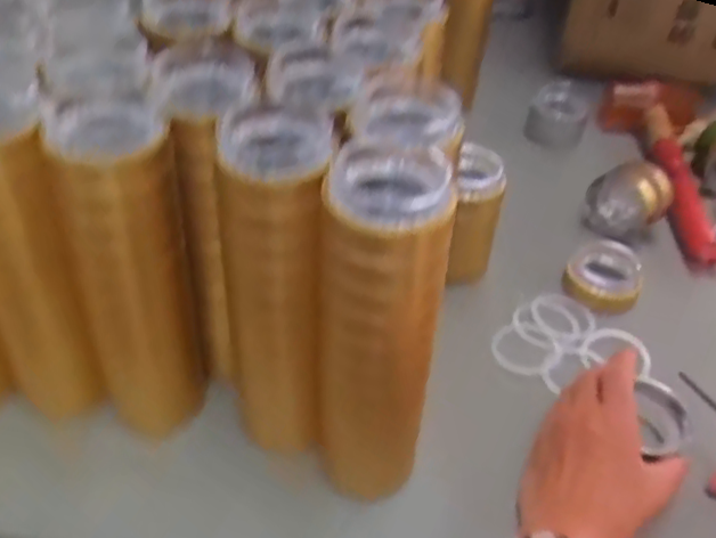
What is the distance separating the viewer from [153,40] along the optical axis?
0.486 meters

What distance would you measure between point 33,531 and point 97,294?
0.639 feet

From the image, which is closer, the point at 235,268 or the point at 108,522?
the point at 235,268

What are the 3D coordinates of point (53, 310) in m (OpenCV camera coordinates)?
(-0.204, 0.028, 0.472)

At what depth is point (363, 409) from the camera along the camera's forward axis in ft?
1.412

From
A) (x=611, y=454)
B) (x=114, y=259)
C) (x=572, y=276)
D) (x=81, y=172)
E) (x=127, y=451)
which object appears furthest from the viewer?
(x=572, y=276)

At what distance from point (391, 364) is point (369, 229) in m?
0.106

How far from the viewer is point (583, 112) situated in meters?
0.994

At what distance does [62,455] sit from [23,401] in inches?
2.04

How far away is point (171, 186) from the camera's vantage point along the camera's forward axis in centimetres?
42.2

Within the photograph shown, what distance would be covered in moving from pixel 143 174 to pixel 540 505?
318 millimetres

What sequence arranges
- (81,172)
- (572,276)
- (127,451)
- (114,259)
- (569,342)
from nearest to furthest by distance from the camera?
(81,172), (114,259), (127,451), (569,342), (572,276)

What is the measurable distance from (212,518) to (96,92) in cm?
28.2

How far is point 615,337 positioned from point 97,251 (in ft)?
1.429

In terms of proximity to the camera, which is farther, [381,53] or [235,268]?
[381,53]

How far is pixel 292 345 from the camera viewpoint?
1.437 feet

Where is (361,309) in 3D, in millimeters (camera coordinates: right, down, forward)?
(2, 21, 370)

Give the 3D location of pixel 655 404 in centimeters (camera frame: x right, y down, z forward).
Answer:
(22.6, 10.3, 53.8)

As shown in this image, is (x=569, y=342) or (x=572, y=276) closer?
(x=569, y=342)

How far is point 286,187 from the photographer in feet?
1.192

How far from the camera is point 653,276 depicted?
0.757m

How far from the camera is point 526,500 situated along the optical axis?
459 mm

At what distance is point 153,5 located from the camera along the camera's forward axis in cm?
49.9
